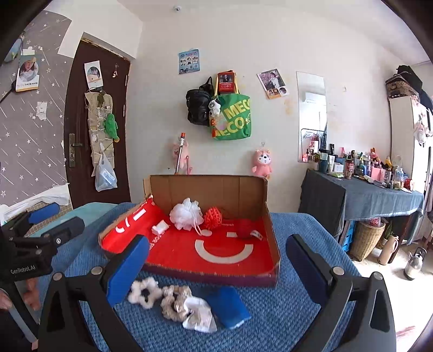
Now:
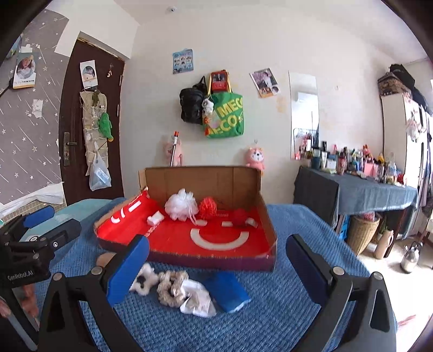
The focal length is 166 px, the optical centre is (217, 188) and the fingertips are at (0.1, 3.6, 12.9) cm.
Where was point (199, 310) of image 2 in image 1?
[201, 326]
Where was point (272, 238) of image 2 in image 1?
[275, 253]
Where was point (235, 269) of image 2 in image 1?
[238, 285]
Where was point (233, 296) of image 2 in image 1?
[235, 313]
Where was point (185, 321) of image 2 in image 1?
[187, 336]
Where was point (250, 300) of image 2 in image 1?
[250, 317]
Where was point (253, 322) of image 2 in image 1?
[252, 339]
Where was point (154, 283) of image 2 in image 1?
[158, 297]
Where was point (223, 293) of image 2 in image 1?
[225, 310]
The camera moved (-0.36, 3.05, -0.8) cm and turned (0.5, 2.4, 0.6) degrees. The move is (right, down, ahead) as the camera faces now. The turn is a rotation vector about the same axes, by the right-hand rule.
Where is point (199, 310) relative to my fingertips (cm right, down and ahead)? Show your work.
In image 1: (201, 326)
Lens distortion: too large to triangulate
Estimated depth ≈ 17.5 cm
Right of the camera ≈ -2.3 cm
Down from the camera ≈ 16.2 cm
From the fingertips = (right, down, depth) - fingertips = (-2.3, 16.2, 17.5) - (0.1, 3.6, 12.9) = (-2.4, 12.6, 4.6) cm
Between the fingers? no
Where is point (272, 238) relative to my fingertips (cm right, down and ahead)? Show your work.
In image 1: (275, 253)
Lens distortion: too large to triangulate
Estimated depth ≈ 26.2 cm
Right of the camera ≈ 9.3 cm
Down from the camera ≈ 8.5 cm
From the fingertips = (right, down, depth) - fingertips = (9.3, 8.5, 26.2) - (0.1, 3.6, 12.9) = (9.2, 4.9, 13.3) cm
Between the fingers? no
